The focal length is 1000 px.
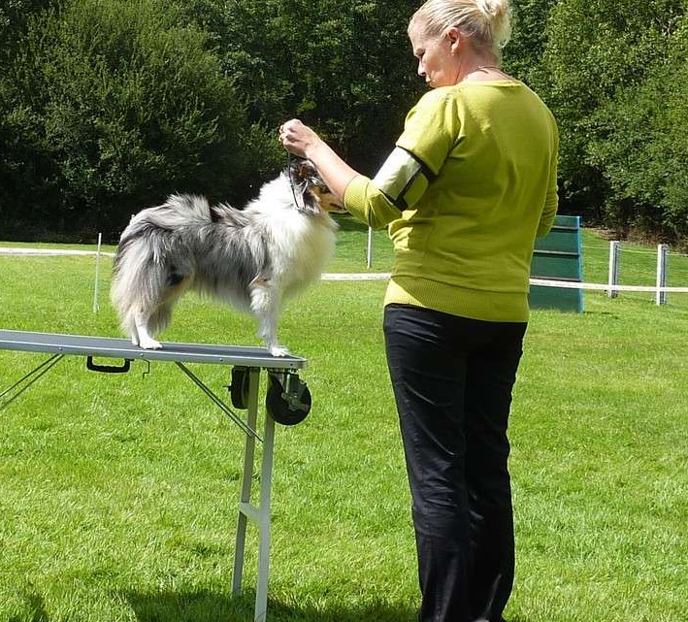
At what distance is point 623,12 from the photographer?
126 ft

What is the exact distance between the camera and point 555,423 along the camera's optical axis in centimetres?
752

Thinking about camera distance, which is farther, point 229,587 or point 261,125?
point 261,125

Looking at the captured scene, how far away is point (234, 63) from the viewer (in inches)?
1696

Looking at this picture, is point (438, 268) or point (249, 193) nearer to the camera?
point (438, 268)

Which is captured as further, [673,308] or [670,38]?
[670,38]

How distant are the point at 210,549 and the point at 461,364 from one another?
207 cm

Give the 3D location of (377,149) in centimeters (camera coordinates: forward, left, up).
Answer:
(4595, -156, 742)

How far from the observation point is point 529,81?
4174 centimetres

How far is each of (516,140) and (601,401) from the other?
6.14 metres

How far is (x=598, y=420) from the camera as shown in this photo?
306 inches

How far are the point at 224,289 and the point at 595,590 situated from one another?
202 cm

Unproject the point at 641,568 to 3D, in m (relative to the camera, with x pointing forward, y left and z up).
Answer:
(4.58, -1.36, -1.18)

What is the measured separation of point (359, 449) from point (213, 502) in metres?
1.51

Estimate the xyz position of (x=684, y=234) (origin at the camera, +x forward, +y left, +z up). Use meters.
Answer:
(35.76, -12.15, 2.73)

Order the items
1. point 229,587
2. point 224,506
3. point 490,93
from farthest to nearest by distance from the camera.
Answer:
1. point 224,506
2. point 229,587
3. point 490,93

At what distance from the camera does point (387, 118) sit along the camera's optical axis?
148ft

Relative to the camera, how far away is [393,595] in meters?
3.97

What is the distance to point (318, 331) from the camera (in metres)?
11.7

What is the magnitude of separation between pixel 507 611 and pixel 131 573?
150cm

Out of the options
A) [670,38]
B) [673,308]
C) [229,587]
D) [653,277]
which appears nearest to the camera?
[229,587]

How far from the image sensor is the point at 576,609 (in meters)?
3.91

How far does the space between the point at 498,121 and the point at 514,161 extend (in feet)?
0.40
